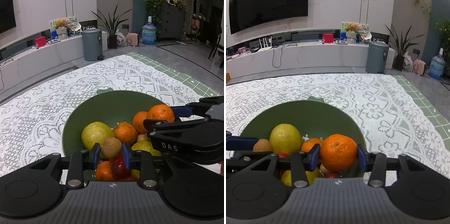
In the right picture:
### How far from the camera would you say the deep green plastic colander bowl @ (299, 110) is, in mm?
233

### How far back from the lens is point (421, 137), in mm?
274

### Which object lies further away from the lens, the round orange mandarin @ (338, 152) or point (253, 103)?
point (253, 103)

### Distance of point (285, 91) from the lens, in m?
0.402

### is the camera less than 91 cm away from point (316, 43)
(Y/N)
N

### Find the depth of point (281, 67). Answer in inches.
59.7

